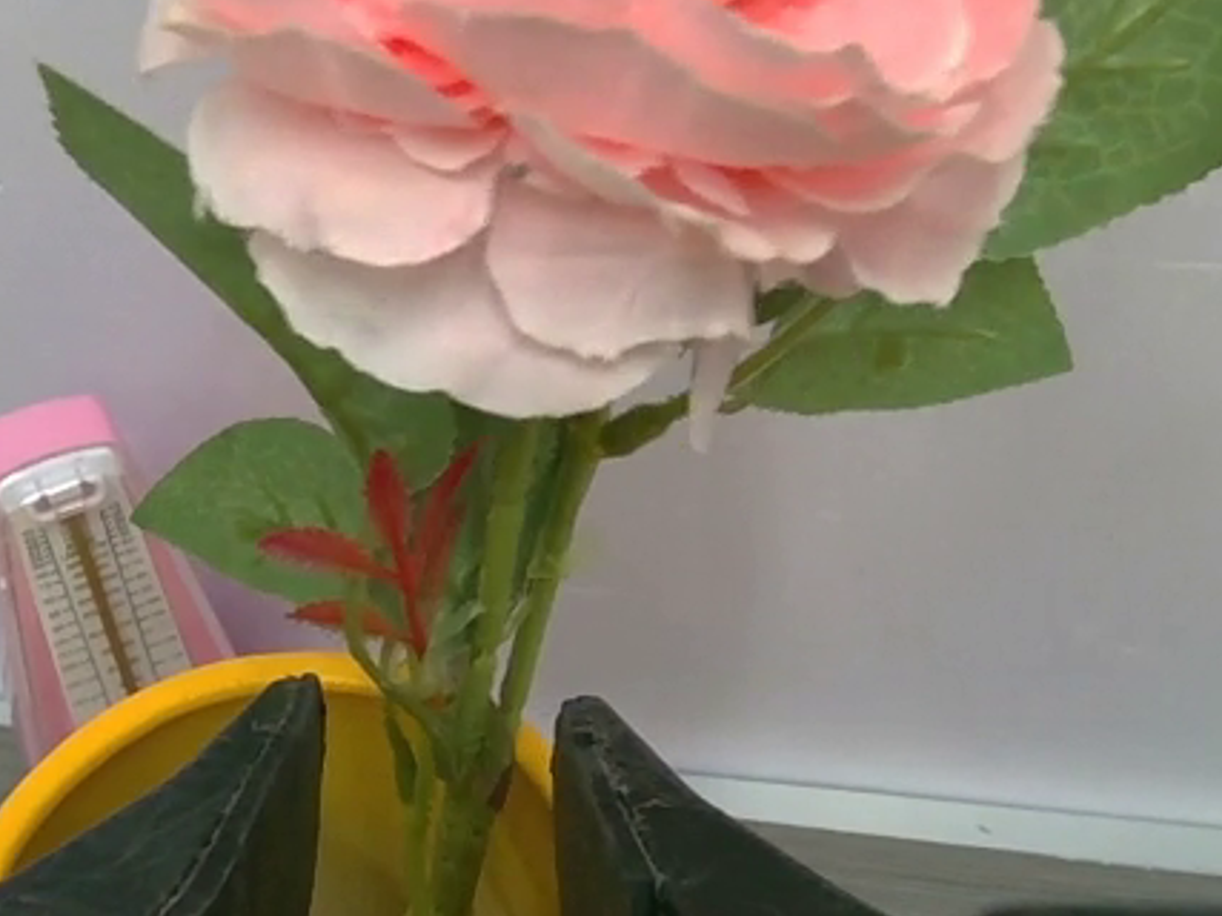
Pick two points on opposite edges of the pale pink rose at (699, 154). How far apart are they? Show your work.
True size ≈ 6.2 cm
Opposite edges: (190, 154), (1023, 154)
Apparent size = 1023 - 190 = 833 px
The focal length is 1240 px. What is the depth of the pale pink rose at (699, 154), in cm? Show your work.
Depth = focal length * true size / apparent size = 1240 * 6.2 / 833 = 9.2 cm
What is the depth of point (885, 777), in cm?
48.8
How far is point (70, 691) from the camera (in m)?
0.36
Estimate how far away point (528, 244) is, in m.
0.09
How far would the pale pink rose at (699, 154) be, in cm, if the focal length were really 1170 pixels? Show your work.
Depth = focal length * true size / apparent size = 1170 * 6.2 / 833 = 8.7 cm
